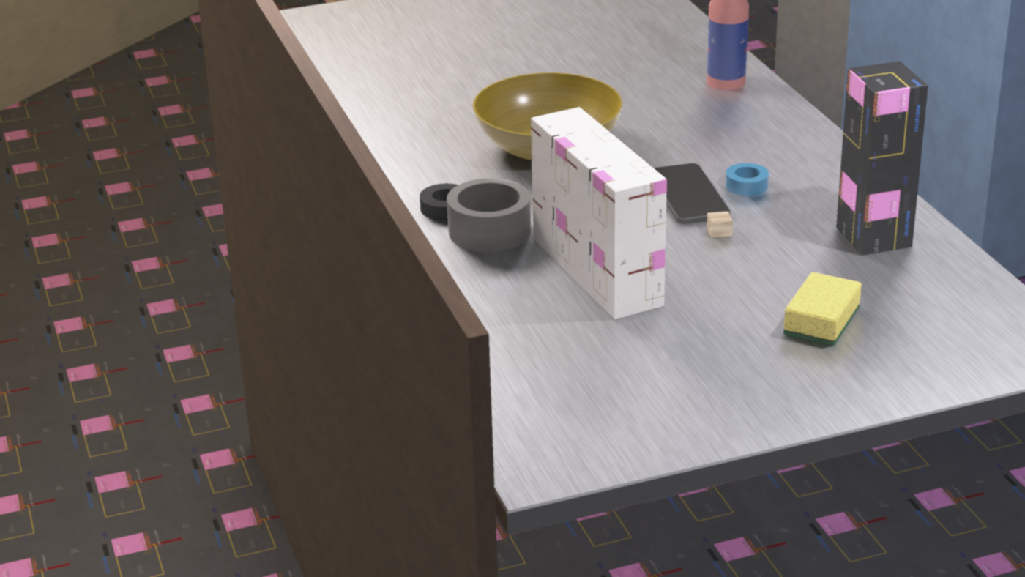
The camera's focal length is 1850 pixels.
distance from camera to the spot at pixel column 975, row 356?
About 200 cm.
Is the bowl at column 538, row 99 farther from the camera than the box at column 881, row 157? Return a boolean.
True
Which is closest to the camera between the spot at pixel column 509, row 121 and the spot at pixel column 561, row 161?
The spot at pixel column 561, row 161.
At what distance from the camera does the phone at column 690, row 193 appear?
About 232 cm.
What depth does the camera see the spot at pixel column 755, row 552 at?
About 299 cm.
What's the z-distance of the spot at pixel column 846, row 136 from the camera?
About 218 cm.
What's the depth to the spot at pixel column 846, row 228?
About 222 cm.
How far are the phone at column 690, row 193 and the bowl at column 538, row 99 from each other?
About 30 cm.
